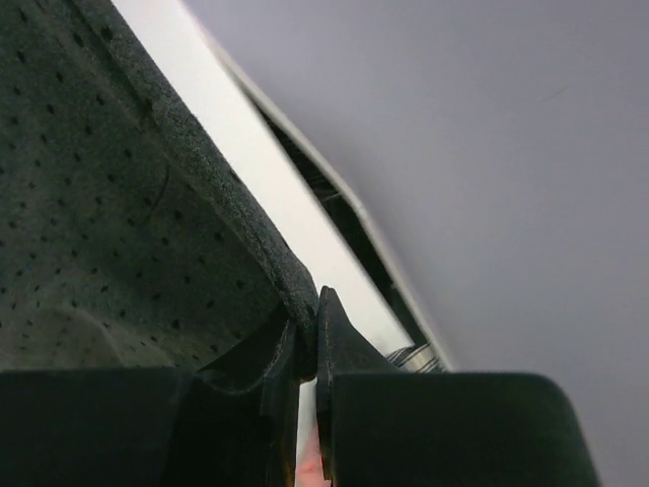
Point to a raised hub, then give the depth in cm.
No raised hub visible.
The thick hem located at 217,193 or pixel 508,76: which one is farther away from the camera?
Pixel 508,76.
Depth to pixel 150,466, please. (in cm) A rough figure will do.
3cm.
